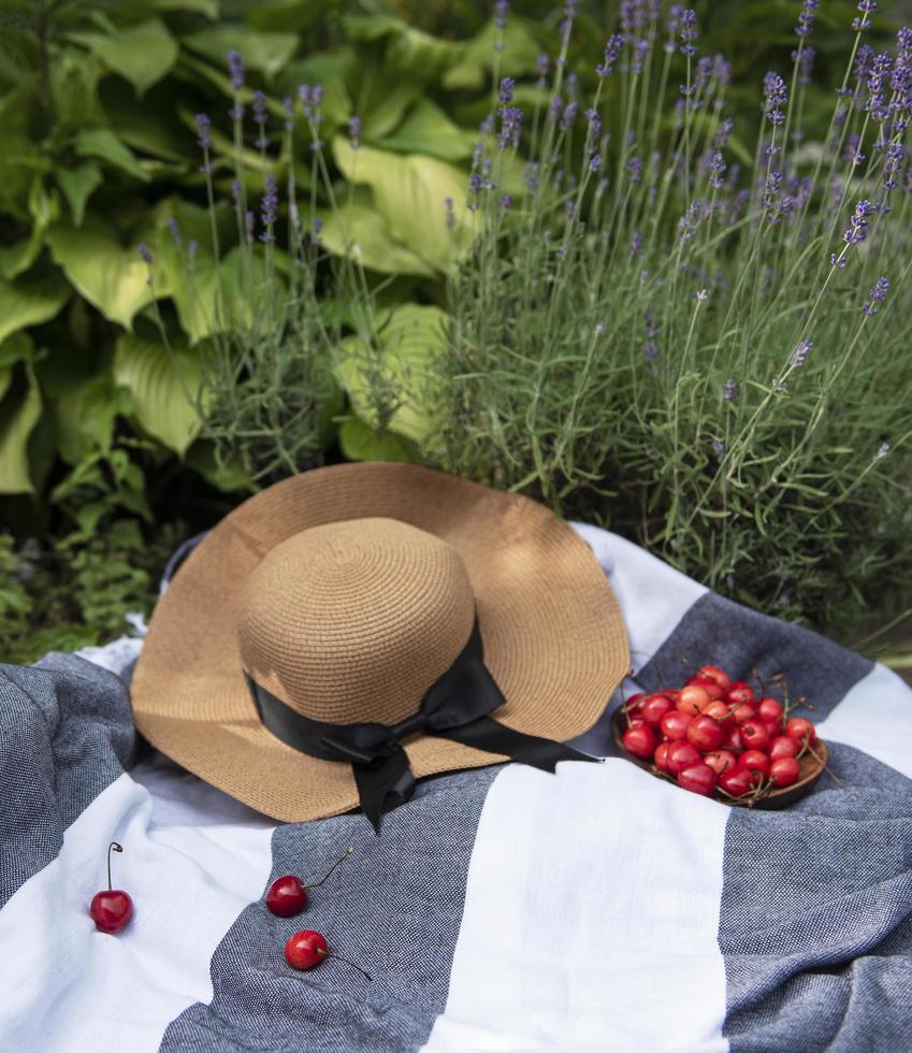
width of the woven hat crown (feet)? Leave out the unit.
0.6
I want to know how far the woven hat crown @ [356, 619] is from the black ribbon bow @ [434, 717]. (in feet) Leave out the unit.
0.3
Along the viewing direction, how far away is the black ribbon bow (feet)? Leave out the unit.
4.2
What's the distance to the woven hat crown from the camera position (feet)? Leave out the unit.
4.1
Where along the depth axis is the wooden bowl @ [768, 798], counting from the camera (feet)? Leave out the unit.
4.0
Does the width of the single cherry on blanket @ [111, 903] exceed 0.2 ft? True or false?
False
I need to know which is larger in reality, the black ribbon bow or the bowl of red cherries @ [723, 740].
black ribbon bow
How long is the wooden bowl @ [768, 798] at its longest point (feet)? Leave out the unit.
0.5
